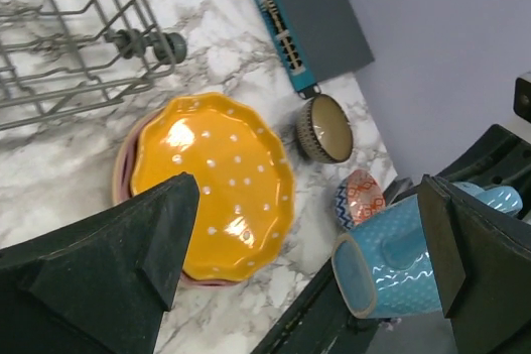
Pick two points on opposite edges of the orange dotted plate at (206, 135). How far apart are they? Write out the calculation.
Real size ≈ 19.2 cm
Edges: (166, 107), (269, 261)
Apparent size = √((269 - 166)² + (261 - 107)²) = 185 px
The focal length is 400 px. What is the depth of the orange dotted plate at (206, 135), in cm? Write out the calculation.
Depth = focal length · real size / apparent size = 400 · 19.2 / 185 = 41.5 cm
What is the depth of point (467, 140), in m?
0.86
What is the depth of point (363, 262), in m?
0.23
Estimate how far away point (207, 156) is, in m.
0.42
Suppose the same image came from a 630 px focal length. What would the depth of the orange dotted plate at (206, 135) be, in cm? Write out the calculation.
Depth = focal length · real size / apparent size = 630 · 19.2 / 185 = 65.4 cm
